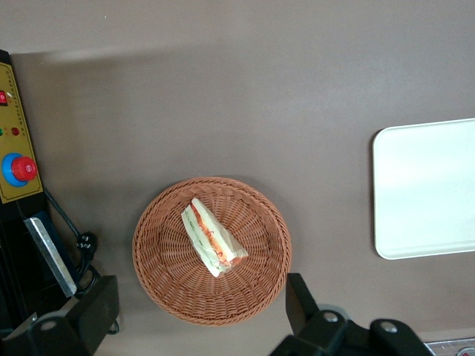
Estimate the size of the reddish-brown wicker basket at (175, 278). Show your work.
Physical size ≈ 28.6 cm
Edges: (133, 251), (290, 251)
Apparent size = 290 - 133 = 157 px
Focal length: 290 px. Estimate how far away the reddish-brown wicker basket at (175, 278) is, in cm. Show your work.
Depth = focal length · physical size / apparent size = 290 · 28.6 / 157 = 52.8 cm
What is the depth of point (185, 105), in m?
0.53
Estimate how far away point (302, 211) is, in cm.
56.9
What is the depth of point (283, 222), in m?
0.51
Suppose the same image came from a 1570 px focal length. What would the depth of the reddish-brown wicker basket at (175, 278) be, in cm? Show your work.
Depth = focal length · physical size / apparent size = 1570 · 28.6 / 157 = 286.0 cm
